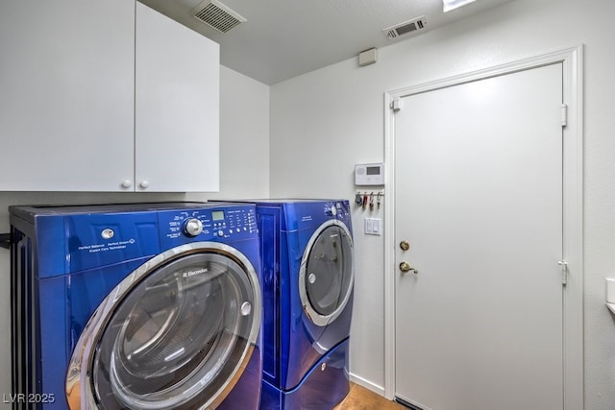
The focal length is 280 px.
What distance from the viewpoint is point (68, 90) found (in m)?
1.09

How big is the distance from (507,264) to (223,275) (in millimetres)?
1539

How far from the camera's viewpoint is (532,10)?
1.49 metres

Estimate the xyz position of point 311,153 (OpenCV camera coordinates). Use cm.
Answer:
(4, -45, 238)

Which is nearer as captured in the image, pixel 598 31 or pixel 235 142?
pixel 598 31

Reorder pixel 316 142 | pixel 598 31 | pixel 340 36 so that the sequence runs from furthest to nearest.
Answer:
pixel 316 142
pixel 340 36
pixel 598 31

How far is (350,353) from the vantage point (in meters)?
2.18

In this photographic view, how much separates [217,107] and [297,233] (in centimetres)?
87

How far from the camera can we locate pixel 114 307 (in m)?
0.86

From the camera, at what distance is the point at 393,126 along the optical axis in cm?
195

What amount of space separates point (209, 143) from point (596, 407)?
7.83 feet

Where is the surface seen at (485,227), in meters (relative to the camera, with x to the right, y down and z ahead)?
(1.05, 0.13, 1.62)

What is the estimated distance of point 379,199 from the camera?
79.5 inches

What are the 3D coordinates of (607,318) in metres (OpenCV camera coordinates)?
(1.44, 0.54, 1.32)

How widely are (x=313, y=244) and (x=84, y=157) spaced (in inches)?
45.7

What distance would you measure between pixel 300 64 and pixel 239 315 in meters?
1.94

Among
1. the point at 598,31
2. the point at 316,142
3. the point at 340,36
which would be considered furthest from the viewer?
the point at 316,142

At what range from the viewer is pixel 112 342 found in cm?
89

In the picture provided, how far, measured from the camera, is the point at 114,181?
4.02 feet

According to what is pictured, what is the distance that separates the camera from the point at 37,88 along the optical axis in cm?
103

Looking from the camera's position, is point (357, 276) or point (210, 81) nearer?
point (210, 81)

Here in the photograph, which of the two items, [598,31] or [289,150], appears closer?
[598,31]

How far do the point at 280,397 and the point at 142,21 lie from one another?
6.61 ft
